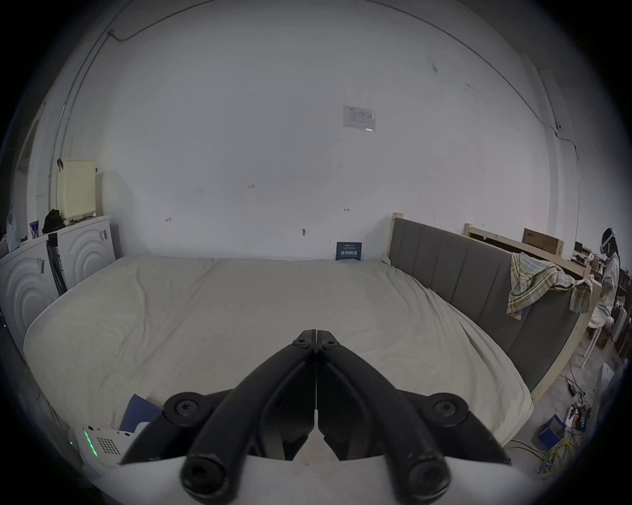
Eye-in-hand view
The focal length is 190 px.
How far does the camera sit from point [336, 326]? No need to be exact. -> About 56 cm from the camera.
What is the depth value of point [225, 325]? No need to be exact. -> 52 cm.
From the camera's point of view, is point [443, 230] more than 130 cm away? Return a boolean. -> false
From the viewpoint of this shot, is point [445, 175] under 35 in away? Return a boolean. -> false
